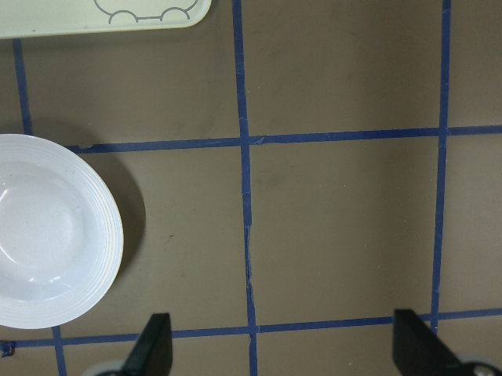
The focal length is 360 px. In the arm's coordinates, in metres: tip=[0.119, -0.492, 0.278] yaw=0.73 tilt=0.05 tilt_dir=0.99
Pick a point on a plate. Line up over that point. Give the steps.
Plate: pixel (61, 235)
Spot straight below the gripper: (252, 213)
Gap right in the picture ≈ -0.226 m
Gap up in the picture ≈ -0.019 m
Picture right, in the arm's axes = (cos(yaw), sin(yaw)) = (cos(0.73), sin(0.73)) = (0.745, 0.667)
Picture up, in the arm's axes = (-sin(yaw), cos(yaw)) = (-0.667, 0.745)
Move = gap right × picture right + gap up × picture up = -0.226 × (0.745, 0.667) + (-0.019) × (-0.667, 0.745) = (-0.156, -0.165) m
Goal = tip + move = (0.119, -0.492) + (-0.156, -0.165) = (-0.037, -0.657) m
Length of the move = √((-0.156)² + (-0.165)²) = 0.227 m
Lined up to begin with (within 0.02 m)? 0.227 ≥ 0.02, so no
